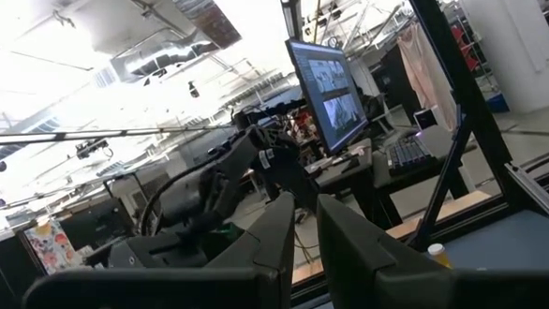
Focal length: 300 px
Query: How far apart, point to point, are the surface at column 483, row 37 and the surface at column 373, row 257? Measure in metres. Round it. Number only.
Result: 4.3
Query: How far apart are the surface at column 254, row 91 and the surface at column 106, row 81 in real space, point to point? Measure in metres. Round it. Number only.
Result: 2.1
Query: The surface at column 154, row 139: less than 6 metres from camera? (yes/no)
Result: Yes.
